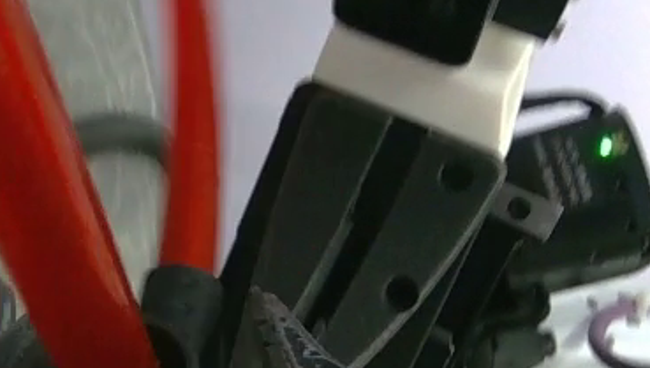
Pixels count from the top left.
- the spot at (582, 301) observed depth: 376 millimeters
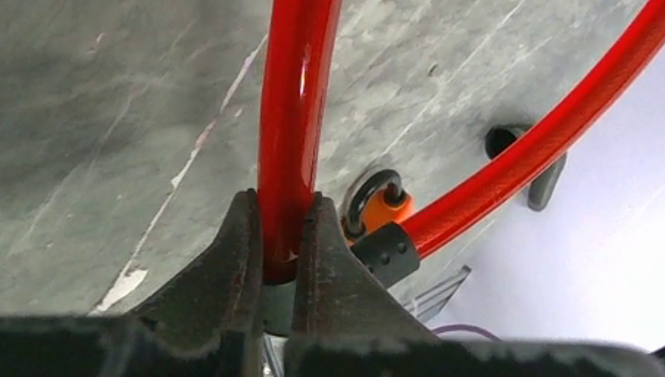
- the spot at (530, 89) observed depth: 417 millimeters
